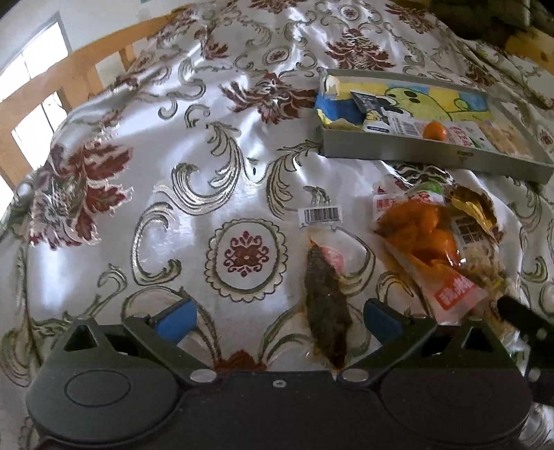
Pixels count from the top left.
<question>I'd like to know which is nearer the camera: the dark snack packet at column 325, row 297 or the patterned bedspread at column 145, row 145.</question>
<answer>The dark snack packet is closer.</answer>
<question>is the point at column 152, row 215 behind the point at column 417, row 152 depth-wise
Yes or no?</question>
<answer>no</answer>
<question>Going by depth from the camera, is the point at column 166, row 201 the nearer one relative to the point at column 229, row 323? Yes or no?</question>
<answer>no</answer>
